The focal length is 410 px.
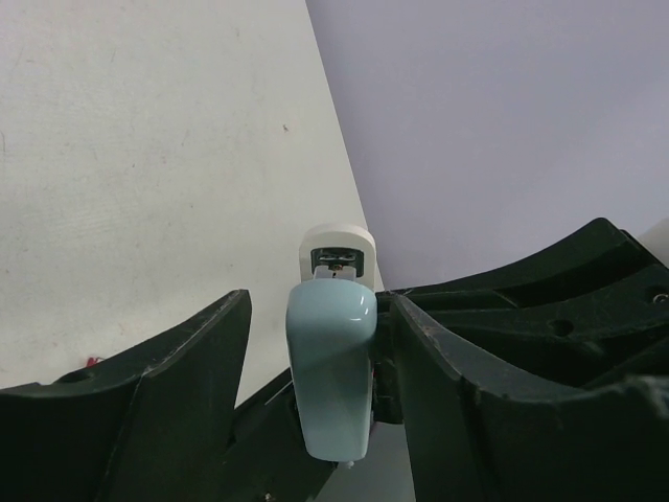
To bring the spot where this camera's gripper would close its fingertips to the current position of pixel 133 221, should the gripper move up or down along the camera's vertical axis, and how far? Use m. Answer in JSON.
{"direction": "up", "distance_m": 0.049}

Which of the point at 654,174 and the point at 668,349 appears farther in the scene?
the point at 654,174

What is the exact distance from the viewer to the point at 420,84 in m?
0.729

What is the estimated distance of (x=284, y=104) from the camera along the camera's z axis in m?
0.630

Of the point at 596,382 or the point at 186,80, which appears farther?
the point at 186,80

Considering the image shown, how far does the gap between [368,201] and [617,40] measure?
1.519ft

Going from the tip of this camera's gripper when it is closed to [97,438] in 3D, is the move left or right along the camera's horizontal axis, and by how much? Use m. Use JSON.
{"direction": "left", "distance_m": 0.028}

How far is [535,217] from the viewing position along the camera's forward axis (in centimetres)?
69.4

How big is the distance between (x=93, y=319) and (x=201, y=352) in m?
0.288

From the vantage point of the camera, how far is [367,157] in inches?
31.83

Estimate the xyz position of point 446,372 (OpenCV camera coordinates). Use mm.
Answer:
(22, 22, 78)

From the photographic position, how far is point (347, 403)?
146 millimetres

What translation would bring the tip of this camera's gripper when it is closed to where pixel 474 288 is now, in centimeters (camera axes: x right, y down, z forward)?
(6.6, -0.3, 2.8)

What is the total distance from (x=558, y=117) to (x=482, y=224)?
0.207 meters

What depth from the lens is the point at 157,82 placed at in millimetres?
432

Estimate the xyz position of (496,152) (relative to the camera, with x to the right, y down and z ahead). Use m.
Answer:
(0.280, -0.177, 0.699)

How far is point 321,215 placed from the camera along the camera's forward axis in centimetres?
66.1

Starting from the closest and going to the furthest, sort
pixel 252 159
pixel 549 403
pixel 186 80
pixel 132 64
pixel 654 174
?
pixel 549 403, pixel 132 64, pixel 186 80, pixel 252 159, pixel 654 174

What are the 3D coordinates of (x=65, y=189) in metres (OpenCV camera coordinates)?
(-0.219, -0.054, 0.333)

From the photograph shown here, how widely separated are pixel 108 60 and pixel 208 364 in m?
0.401

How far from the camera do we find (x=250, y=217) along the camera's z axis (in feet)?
1.695

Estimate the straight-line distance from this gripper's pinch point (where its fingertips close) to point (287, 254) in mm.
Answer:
422

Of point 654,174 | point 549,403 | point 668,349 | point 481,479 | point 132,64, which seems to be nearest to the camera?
point 549,403

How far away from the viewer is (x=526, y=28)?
637 mm

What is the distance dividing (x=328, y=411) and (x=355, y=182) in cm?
71.3

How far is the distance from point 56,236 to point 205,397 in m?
0.292

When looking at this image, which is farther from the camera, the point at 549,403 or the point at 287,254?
the point at 287,254
